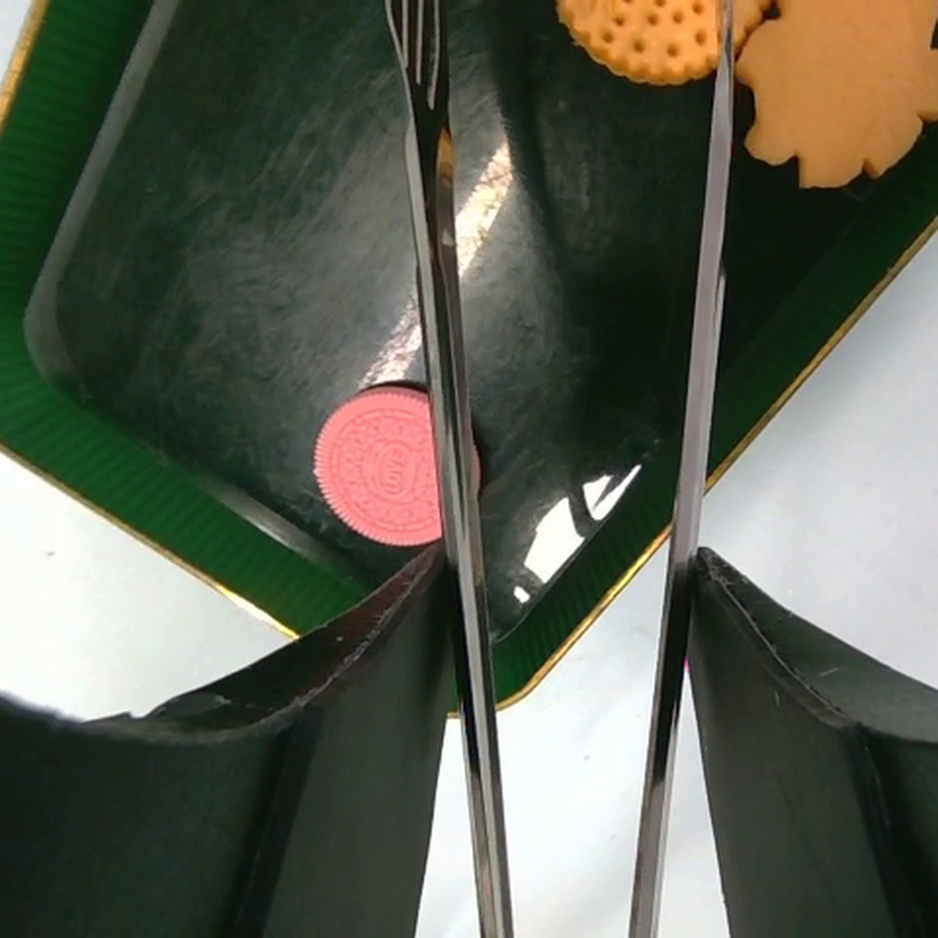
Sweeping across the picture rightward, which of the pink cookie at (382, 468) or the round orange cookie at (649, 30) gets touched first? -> The pink cookie.
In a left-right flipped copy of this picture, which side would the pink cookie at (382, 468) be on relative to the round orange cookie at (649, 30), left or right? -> Right.
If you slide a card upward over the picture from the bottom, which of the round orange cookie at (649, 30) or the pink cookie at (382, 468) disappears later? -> The round orange cookie.
